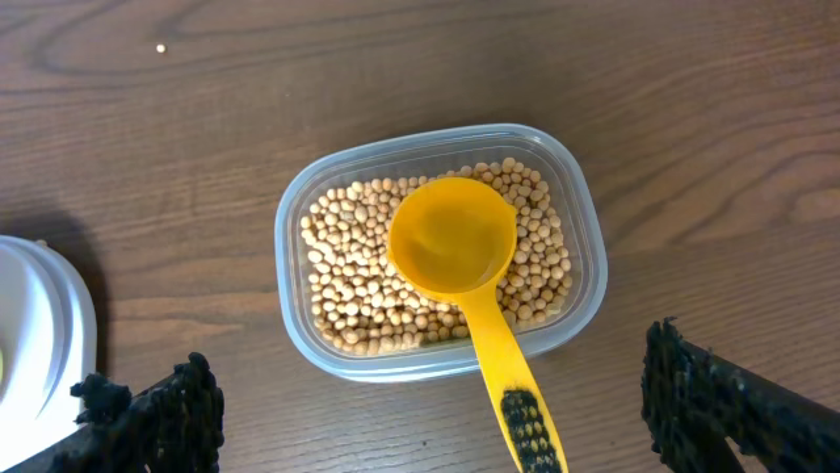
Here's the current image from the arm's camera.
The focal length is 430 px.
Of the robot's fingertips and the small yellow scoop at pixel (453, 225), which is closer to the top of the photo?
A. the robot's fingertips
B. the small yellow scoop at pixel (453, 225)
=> B
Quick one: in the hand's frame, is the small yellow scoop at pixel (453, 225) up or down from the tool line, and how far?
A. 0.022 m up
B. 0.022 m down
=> B
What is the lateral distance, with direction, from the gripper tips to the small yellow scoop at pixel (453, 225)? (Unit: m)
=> 0.020 m right.
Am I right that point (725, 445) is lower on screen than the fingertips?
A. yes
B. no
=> A
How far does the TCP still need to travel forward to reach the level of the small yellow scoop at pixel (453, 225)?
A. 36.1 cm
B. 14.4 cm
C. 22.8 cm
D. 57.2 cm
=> B
